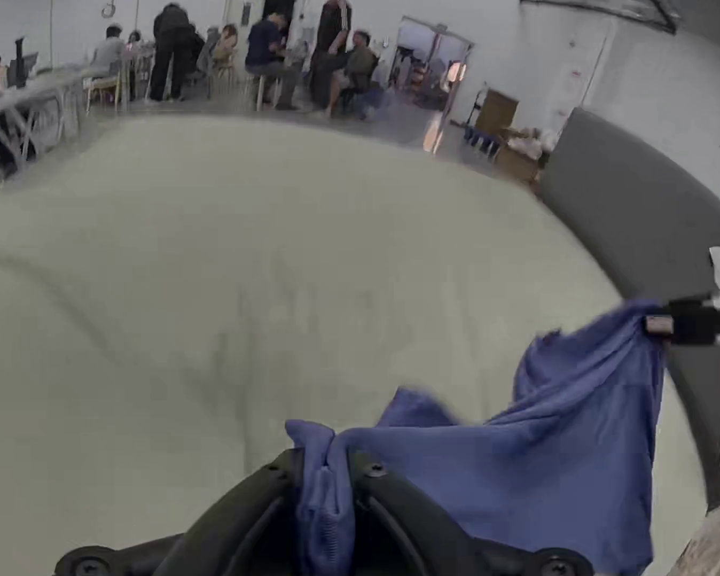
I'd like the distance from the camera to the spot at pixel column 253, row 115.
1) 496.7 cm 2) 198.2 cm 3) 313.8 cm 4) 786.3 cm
3)
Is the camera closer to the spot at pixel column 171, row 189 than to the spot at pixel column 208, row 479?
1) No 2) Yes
1)
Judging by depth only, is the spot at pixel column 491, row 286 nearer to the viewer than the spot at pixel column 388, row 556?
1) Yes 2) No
2)
